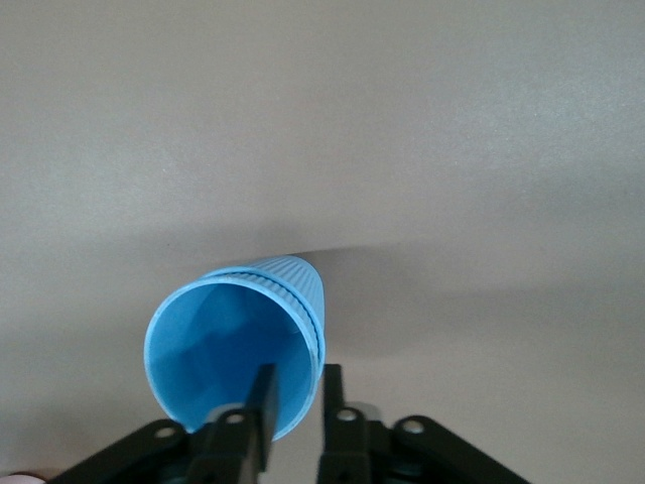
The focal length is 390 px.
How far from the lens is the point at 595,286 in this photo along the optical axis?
0.891 feet

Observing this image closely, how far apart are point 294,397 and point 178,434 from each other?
7.8cm

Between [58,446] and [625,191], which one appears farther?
[58,446]

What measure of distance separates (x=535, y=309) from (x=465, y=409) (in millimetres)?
94

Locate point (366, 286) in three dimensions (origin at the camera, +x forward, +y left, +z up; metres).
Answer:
(0.292, -0.031, -0.032)

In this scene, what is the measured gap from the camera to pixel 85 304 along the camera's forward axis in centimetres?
32.3

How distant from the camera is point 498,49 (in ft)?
0.83

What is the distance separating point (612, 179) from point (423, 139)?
12.8 centimetres

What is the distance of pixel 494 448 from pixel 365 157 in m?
0.24

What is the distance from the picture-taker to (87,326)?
0.33 metres

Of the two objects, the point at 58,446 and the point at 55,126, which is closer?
the point at 55,126

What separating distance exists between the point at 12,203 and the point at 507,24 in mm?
394

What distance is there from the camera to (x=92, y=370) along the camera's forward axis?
0.33m

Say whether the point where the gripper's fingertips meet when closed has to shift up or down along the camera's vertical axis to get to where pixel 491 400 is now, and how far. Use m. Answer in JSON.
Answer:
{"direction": "down", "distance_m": 0.060}

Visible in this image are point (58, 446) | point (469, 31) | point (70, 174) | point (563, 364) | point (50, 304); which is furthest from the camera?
point (58, 446)

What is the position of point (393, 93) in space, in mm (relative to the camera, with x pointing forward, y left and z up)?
(267, -47, 103)

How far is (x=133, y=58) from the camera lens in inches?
11.18

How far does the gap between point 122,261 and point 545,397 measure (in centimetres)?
34.4

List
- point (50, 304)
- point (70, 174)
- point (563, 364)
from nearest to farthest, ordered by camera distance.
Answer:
point (563, 364) → point (70, 174) → point (50, 304)

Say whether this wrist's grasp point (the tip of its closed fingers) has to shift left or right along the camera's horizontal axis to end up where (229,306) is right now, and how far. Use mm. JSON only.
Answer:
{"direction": "left", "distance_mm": 52}

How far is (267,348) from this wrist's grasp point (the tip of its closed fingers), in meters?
0.10

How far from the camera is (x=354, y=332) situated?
29.9 centimetres

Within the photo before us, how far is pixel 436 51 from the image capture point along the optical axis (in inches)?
10.21

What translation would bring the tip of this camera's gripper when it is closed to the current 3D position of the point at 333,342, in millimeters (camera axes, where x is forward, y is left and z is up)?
(139, -17, -17)

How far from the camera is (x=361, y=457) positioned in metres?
0.09

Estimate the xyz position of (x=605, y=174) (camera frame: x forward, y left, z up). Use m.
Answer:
(0.259, -0.188, 0.046)
